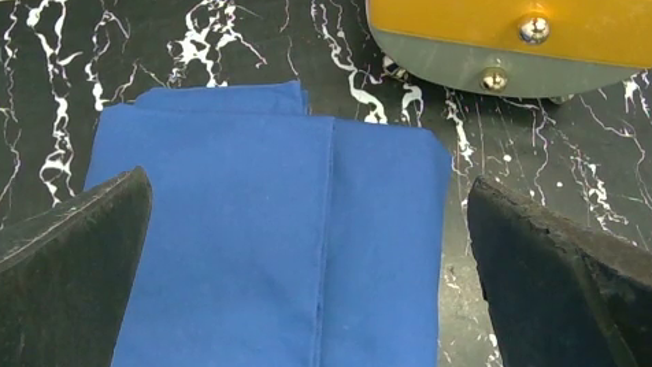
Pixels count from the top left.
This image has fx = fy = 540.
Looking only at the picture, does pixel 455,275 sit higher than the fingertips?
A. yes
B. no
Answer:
B
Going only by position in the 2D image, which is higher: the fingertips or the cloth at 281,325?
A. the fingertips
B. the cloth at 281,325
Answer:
A
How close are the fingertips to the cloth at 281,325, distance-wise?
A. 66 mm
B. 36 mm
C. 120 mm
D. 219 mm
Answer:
D
